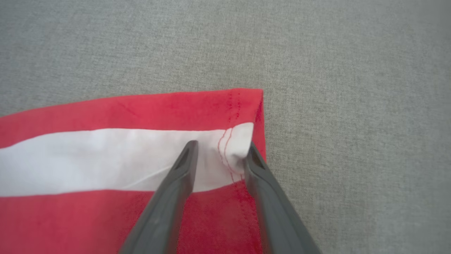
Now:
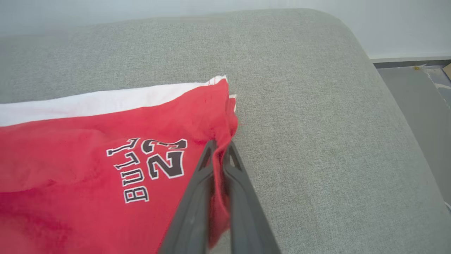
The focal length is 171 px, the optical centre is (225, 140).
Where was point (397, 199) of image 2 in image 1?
out of view
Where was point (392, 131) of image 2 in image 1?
out of view
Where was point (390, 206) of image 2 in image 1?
out of view
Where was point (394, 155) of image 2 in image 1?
out of view
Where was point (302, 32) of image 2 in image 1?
out of view
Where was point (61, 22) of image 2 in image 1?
out of view
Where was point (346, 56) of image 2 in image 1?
out of view
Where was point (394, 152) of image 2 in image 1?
out of view
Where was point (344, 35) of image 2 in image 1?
out of view
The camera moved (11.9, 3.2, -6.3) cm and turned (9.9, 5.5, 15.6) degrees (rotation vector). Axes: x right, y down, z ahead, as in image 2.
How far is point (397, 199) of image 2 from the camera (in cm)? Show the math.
Match in image 1: out of view, so can't triangulate
Estimated depth ~ 16.2 cm
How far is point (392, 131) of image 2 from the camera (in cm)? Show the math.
Match in image 1: out of view, so can't triangulate
Estimated depth ~ 19.2 cm
